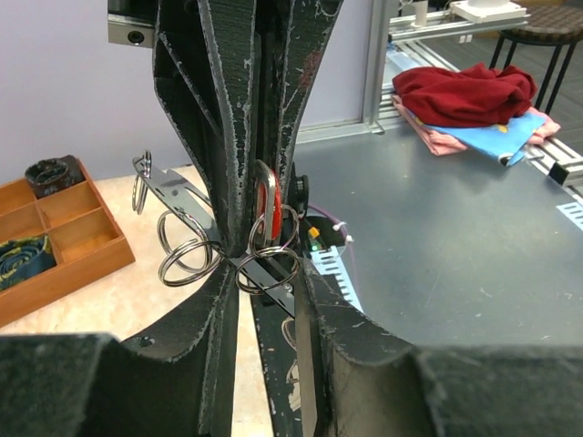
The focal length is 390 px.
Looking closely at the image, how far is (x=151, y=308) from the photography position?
494 mm

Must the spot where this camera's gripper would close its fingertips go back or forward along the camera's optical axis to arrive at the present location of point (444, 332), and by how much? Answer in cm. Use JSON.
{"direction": "forward", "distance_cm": 30.7}

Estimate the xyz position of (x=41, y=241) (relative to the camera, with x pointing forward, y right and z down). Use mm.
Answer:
(506, -337, 31)

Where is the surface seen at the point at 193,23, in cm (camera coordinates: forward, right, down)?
(13.0, -3.3, -6.6)

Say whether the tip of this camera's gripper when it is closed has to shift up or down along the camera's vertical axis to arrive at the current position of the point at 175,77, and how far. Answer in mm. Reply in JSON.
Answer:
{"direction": "up", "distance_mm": 73}

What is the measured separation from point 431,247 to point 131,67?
55.7 cm

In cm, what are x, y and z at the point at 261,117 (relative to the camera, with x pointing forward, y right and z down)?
(11.8, -0.9, -3.0)

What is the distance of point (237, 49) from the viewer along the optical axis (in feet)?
0.343

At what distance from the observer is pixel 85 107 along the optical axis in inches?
26.58

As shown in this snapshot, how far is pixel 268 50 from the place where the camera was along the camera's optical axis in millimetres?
115

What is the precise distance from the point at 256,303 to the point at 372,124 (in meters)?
0.473

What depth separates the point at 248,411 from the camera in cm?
39.8

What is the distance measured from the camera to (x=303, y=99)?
0.116 metres

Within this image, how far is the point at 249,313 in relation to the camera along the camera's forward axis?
48.6 centimetres

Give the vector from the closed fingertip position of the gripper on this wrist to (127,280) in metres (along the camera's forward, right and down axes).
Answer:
(0.379, -0.218, 0.067)

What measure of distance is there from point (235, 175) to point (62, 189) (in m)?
0.615

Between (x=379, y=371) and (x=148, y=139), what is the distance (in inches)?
30.52

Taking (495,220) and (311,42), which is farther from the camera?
(495,220)

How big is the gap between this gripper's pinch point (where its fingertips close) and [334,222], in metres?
0.449

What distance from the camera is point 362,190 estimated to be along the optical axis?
2.137 ft

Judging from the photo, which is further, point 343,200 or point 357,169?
point 357,169

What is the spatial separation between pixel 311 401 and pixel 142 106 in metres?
0.707

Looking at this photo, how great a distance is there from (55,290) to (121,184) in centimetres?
25.4

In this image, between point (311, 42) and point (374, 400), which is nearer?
point (374, 400)

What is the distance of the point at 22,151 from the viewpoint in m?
0.700

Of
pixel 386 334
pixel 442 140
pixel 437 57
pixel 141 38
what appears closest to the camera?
pixel 386 334

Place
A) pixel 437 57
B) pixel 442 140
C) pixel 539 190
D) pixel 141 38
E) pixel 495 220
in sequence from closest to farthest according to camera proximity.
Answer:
pixel 141 38
pixel 495 220
pixel 539 190
pixel 442 140
pixel 437 57
